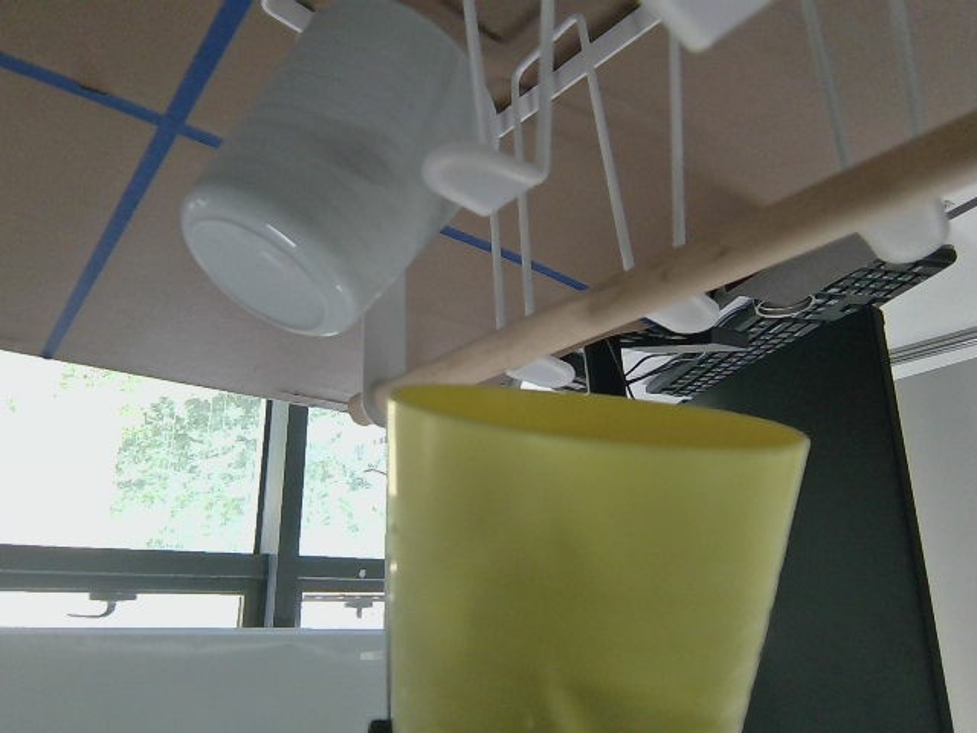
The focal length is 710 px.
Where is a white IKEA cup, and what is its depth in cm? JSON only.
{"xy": [310, 213], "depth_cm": 18.1}
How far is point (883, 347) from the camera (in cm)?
51.3
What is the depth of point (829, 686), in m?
0.505
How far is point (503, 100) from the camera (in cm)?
35.8
